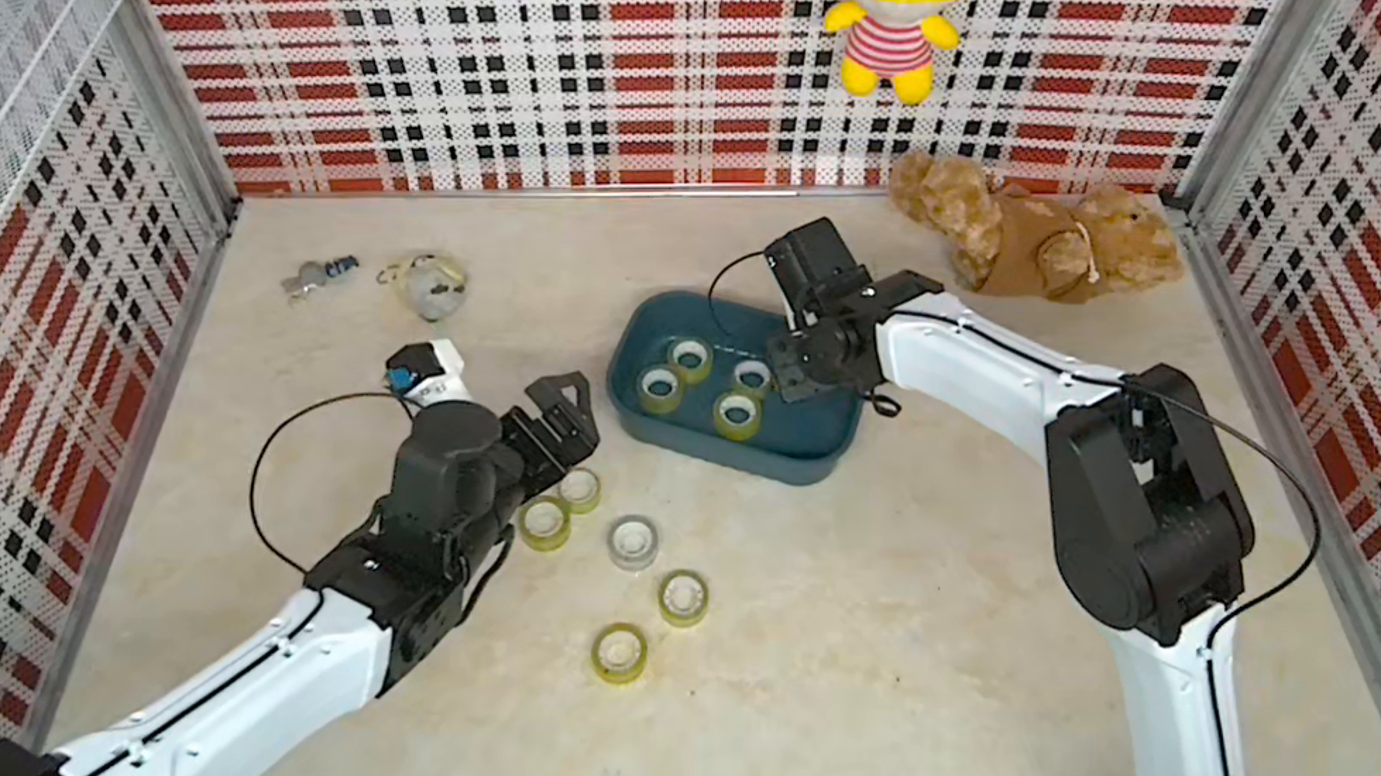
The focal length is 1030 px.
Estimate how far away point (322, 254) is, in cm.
119.4
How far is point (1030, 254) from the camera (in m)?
1.064
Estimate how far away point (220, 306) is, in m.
1.157
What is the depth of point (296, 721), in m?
0.537
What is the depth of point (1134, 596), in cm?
55.3
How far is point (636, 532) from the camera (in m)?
0.955
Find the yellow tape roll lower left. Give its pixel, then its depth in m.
(618, 655), 0.890 m
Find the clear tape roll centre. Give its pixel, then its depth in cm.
(632, 541), 95.3 cm
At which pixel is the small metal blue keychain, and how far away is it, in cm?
(312, 277), 114.5 cm
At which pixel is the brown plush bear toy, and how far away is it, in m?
(999, 243), 1.079 m
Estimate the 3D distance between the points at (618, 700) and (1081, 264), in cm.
60.8
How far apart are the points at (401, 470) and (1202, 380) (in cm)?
47.2
